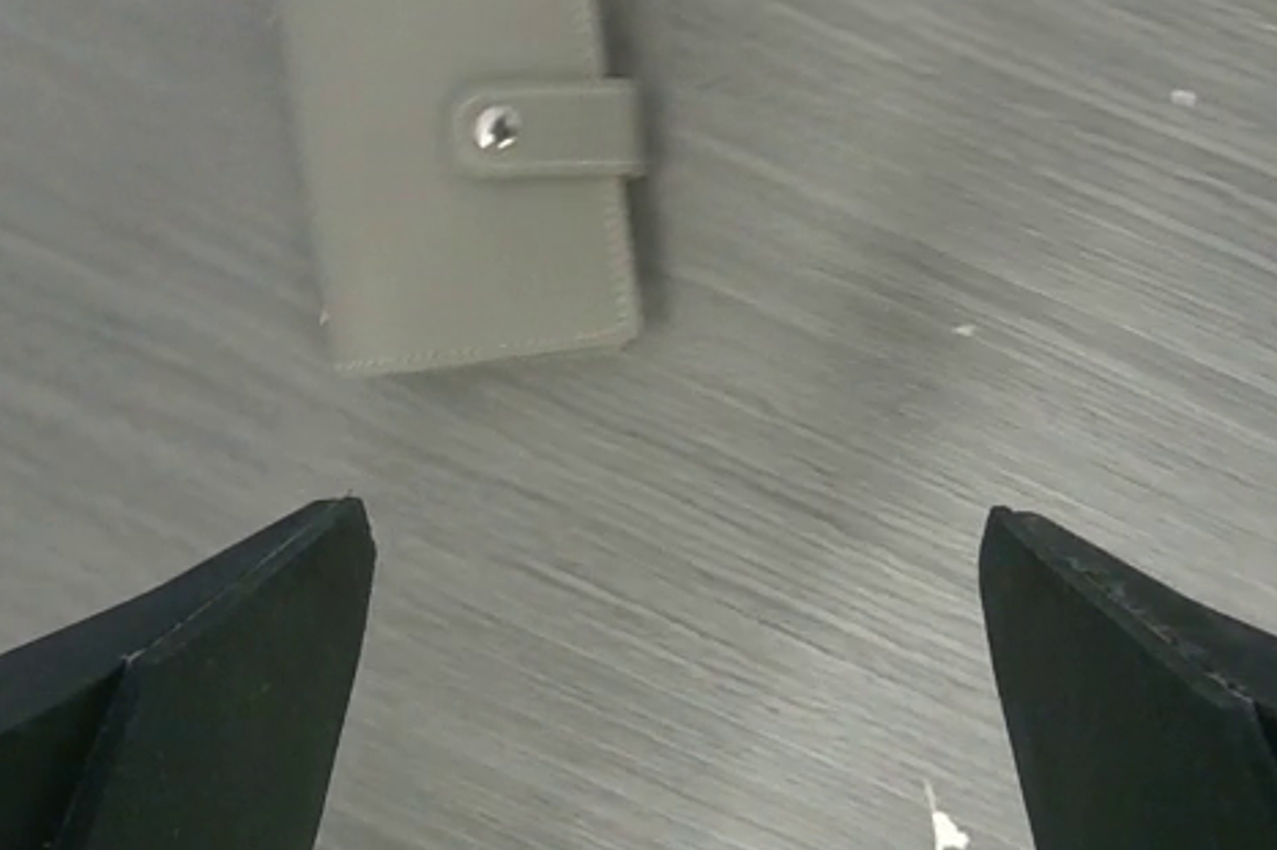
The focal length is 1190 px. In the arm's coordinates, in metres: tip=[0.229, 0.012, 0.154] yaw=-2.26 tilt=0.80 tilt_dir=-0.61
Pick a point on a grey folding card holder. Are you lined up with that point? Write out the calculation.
Grey folding card holder: pixel (471, 138)
Where the gripper would land, going straight down: (722, 426)
Offset right in the picture: about -0.057 m
Offset up in the picture: about 0.068 m
Picture right, in the arm's axes = (cos(yaw), sin(yaw)) = (cos(-2.26), sin(-2.26)) = (-0.636, -0.772)
Picture up, in the arm's axes = (-sin(yaw), cos(yaw)) = (0.772, -0.636)
Move = offset right * picture right + offset up * picture up = -0.057 * (-0.636, -0.772) + 0.068 * (0.772, -0.636) = (0.089, 0.001) m
Target = tip + move = (0.229, 0.012) + (0.089, 0.001) = (0.318, 0.013) m
Length of the move = sqrt(0.089^2 + 0.001^2) = 0.089 m
Lined up (within 0.02 m)? 0.089 >= 0.02, so no
